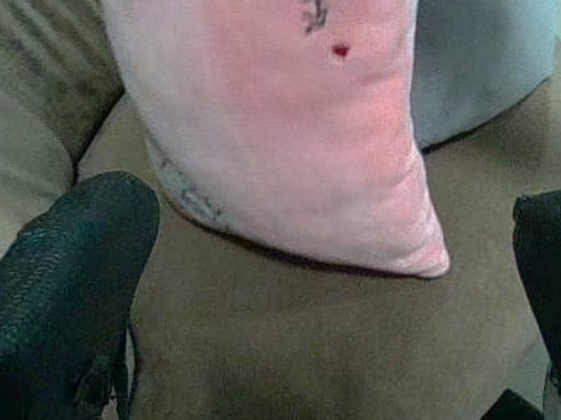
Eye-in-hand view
From this vantage point, how far off is point (464,238)?
[a] 102 centimetres
[b] 51 centimetres
[c] 403 centimetres
[d] 202 centimetres
[b] 51 centimetres
Which is farther away in this picture, point (334,14) or point (4,130)?
[a] point (4,130)
[b] point (334,14)
[a] point (4,130)
depth from camera for point (195,198)
[a] 47 centimetres
[b] 100 centimetres
[a] 47 centimetres
In this image, is point (532,114) over 40 centimetres away from the camera?
[a] Yes
[b] No
[a] Yes
What depth does the camera see point (491,51) at?
[a] 23 centimetres
[b] 11 centimetres
[c] 47 centimetres
[c] 47 centimetres
Please estimate how far point (4,130) lies from point (334,14).
[a] 5 centimetres
[b] 18 centimetres
[c] 10 centimetres
[d] 36 centimetres
[d] 36 centimetres
